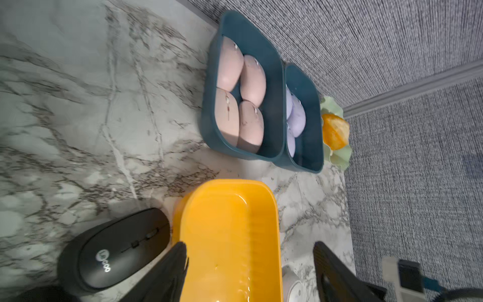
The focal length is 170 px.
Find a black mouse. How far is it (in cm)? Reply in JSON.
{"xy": [113, 250], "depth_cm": 16.8}
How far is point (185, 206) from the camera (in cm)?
18.4
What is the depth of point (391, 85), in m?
0.600
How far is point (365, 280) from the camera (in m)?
0.625
